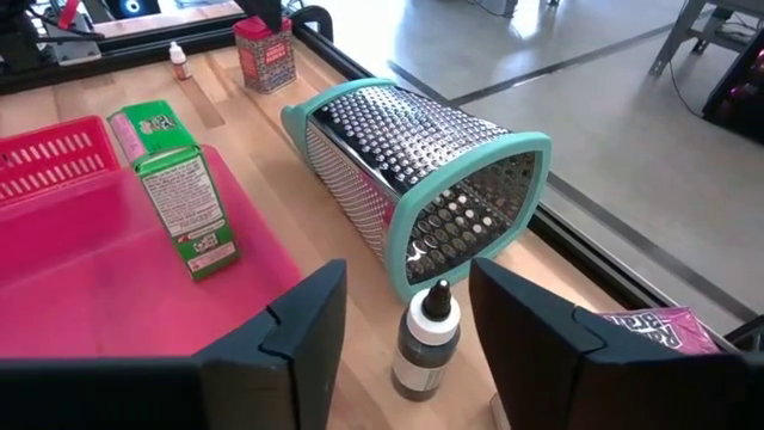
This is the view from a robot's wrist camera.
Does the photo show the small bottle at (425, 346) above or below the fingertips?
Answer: The small bottle at (425, 346) appears below the fingertips in the photo.
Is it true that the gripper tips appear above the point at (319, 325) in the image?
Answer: Yes.
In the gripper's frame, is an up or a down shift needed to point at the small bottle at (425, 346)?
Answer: You'd move down.
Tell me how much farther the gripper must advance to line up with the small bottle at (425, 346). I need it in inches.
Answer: Still 2.9 inches.
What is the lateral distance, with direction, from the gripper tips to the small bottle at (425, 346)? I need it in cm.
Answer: From here, 1.4 centimeters to the right.
